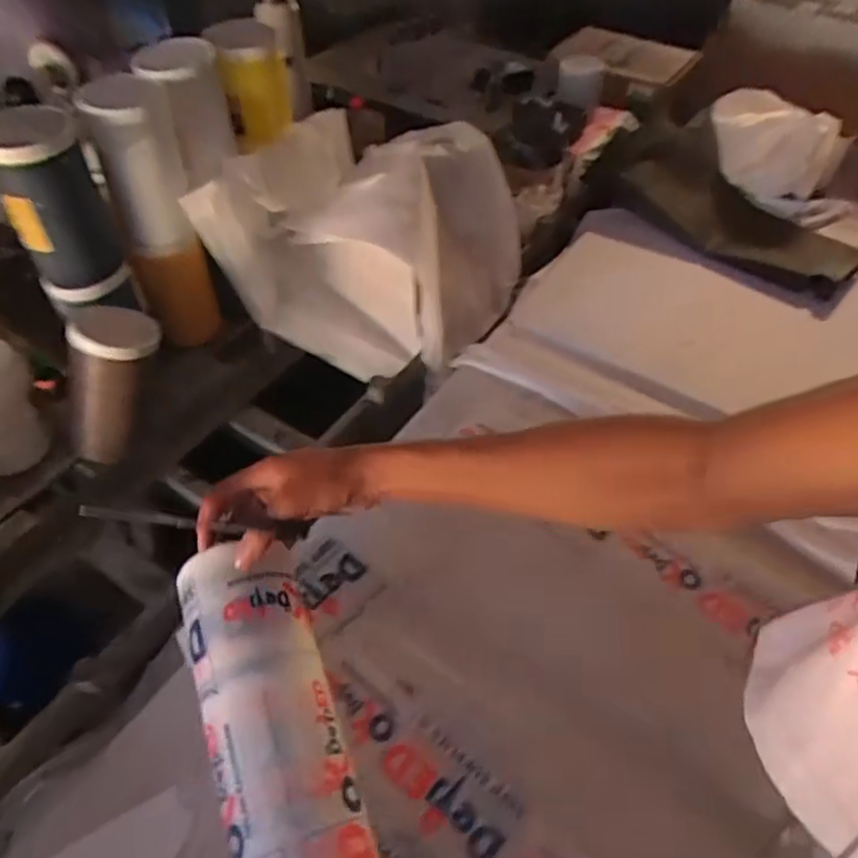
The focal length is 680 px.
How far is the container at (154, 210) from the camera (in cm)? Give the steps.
Opposite edges: (108, 74), (204, 344)
Physical span ≈ 34.6 cm
Apparent span = √((204 − 108)² + (344 − 74)²) = 287 px
Distance = focal length × physical span / apparent span = 680 × 34.6 / 287 = 82.0 cm
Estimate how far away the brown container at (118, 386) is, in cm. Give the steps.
Opposite edges: (111, 306), (111, 464)
Physical span ≈ 18.8 cm
Apparent span = 464 − 306 = 158 px
Distance = focal length × physical span / apparent span = 680 × 18.8 / 158 = 80.9 cm
